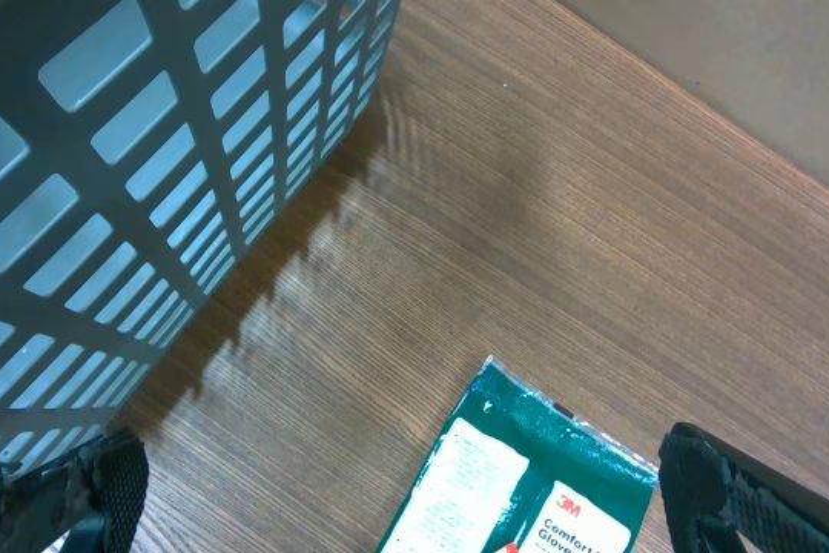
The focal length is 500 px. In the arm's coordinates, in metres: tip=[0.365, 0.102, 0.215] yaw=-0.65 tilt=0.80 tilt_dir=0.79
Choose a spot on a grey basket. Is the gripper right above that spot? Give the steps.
Grey basket: at (131, 122)
Where the gripper would land: (354, 451)
Error right in the image ≈ -0.070 m
Error up in the image ≈ 0.082 m
Image right, in the arm's axes = (cos(yaw), sin(yaw)) = (cos(-0.65), sin(-0.65)) = (0.796, -0.605)
Image up, in the arm's axes = (-sin(yaw), cos(yaw)) = (0.605, 0.796)
Move = error right * image right + error up * image up = -0.070 * (0.796, -0.605) + 0.082 * (0.605, 0.796) = (-0.006, 0.108) m
New position = tip + move = (0.365, 0.102) + (-0.006, 0.108) = (0.359, 0.210) m
Length of the move = sqrt((-0.006)^2 + 0.108^2) = 0.108 m
Lined up (within 0.02 m)? 0.108 >= 0.02, so no
